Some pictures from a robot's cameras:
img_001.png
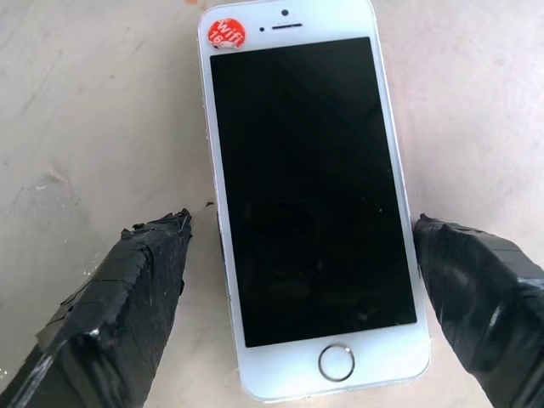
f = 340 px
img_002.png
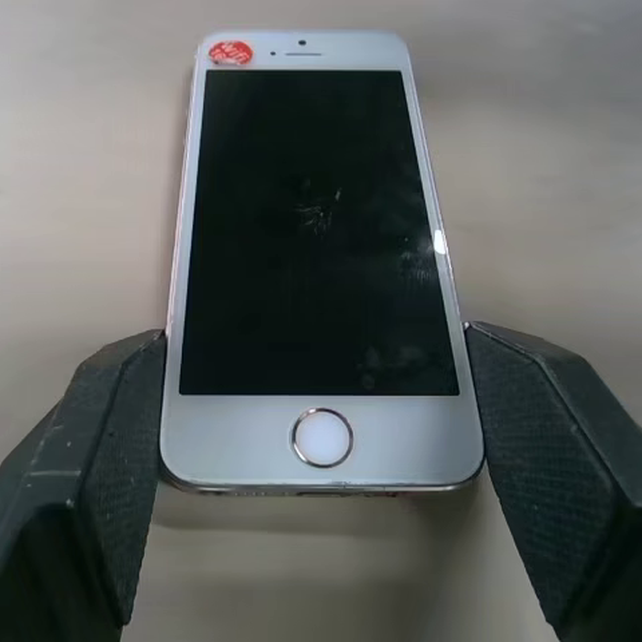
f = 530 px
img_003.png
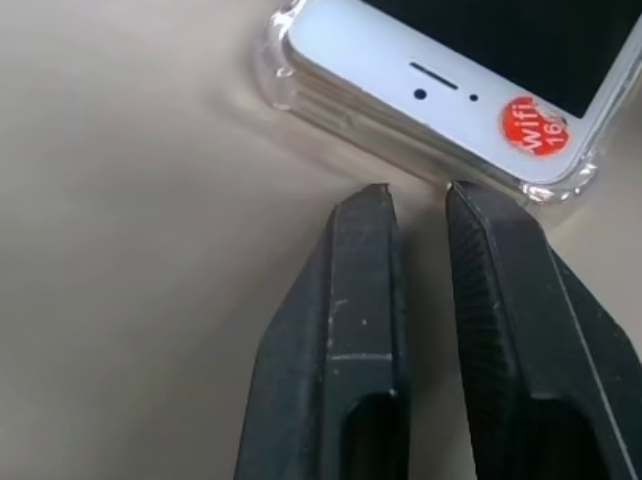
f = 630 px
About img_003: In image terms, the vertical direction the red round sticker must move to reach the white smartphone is up.
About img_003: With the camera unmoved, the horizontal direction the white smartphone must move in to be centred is left.
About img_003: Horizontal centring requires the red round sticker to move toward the left.
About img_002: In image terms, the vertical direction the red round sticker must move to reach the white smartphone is down.
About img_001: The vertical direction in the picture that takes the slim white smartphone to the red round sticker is up.
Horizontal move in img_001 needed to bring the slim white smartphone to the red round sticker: left.
